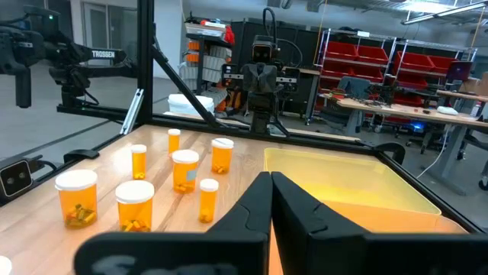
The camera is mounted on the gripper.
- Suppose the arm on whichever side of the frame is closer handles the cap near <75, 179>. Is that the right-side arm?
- No.
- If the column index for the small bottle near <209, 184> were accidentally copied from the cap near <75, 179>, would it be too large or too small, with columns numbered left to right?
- Too small.
